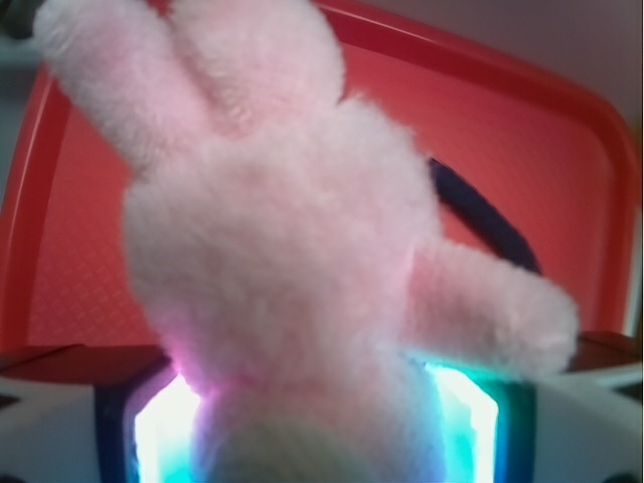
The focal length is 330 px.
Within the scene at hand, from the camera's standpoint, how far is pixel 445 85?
0.218 meters

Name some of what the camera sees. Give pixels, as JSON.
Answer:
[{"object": "pink bunny", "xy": [292, 230]}]

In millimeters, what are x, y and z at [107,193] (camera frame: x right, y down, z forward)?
(-115, -31, 188)

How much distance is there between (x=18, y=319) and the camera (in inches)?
6.94

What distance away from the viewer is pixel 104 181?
0.616 ft

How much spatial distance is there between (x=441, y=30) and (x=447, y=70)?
2.6cm

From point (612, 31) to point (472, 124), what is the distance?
168 millimetres

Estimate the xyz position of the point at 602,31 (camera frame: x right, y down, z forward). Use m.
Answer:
(0.239, -0.173, 0.229)

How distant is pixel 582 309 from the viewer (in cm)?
23.2

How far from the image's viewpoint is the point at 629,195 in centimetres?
22.6

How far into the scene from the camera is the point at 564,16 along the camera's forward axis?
0.220 meters

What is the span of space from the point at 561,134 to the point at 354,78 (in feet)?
0.536

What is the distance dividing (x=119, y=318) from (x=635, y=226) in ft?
1.198

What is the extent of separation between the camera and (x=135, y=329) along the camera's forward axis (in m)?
0.191

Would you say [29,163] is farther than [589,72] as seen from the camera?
No

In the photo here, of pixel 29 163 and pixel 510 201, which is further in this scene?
pixel 510 201

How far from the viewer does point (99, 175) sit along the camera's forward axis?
0.614 ft
